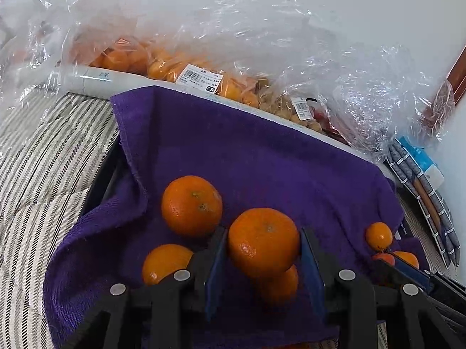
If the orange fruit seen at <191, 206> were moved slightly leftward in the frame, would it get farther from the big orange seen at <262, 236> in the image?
Yes

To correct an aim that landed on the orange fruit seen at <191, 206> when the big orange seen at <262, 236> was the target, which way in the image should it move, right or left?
Right

